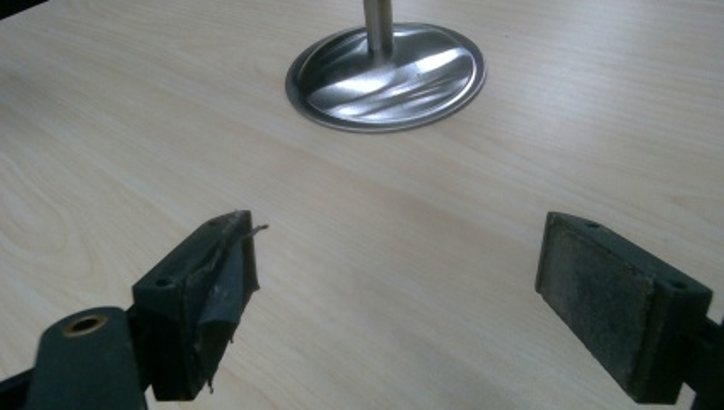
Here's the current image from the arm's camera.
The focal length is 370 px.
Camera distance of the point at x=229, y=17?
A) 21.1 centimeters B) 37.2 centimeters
B
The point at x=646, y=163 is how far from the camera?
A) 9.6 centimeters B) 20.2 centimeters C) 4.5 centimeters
B
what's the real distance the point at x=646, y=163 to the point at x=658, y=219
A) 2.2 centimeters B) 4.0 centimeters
B
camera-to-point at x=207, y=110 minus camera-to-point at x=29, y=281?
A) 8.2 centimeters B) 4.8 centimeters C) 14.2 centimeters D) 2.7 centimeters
A
